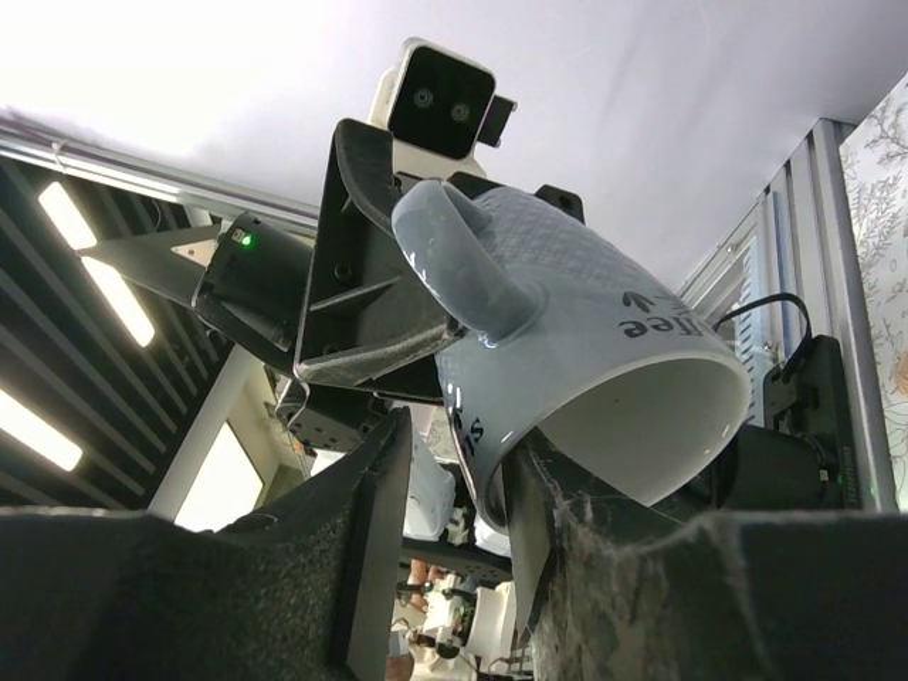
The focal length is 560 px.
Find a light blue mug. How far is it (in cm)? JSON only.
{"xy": [582, 351], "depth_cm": 10.8}
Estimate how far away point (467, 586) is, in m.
1.011
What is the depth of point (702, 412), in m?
0.135
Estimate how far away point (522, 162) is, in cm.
56.4
